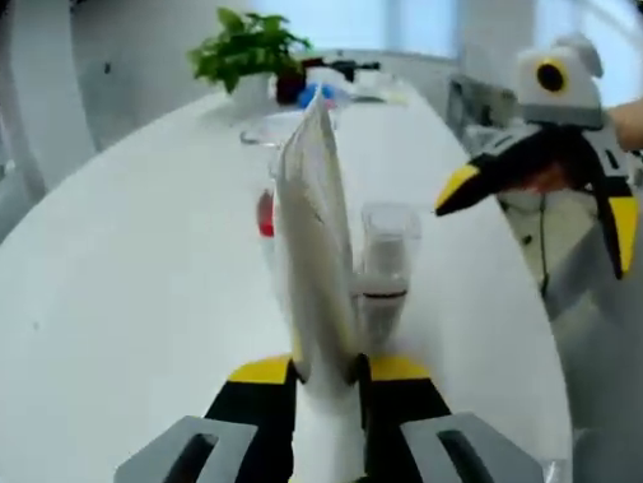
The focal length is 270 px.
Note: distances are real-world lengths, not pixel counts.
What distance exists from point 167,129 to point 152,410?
921 mm

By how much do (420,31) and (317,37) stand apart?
31.61 inches

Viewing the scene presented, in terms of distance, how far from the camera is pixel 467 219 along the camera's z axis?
32.2cm

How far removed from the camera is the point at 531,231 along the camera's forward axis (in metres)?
1.341

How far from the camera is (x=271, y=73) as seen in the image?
2.393ft

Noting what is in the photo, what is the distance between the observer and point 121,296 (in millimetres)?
245

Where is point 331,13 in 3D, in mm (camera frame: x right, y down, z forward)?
(84, -1708, 1492)

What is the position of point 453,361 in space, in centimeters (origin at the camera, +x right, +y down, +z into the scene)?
(10.8, 9.8, 18.6)

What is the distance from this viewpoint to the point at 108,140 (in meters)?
2.222

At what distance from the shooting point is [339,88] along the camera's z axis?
755 mm

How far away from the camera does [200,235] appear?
322 mm

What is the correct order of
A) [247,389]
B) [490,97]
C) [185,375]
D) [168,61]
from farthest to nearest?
[168,61] > [490,97] > [185,375] > [247,389]

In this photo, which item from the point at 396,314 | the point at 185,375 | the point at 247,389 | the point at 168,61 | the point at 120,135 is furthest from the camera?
the point at 120,135

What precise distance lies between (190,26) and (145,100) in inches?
34.10

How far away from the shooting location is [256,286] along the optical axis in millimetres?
259

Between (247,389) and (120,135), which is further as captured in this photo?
(120,135)

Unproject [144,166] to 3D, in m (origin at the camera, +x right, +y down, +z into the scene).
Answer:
(-0.426, -0.181, 0.532)

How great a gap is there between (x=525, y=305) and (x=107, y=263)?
1.676 feet

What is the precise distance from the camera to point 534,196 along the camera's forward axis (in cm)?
101.9

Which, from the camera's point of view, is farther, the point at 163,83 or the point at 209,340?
the point at 163,83

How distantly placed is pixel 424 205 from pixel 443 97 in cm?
204.1

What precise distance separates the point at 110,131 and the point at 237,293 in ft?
10.615
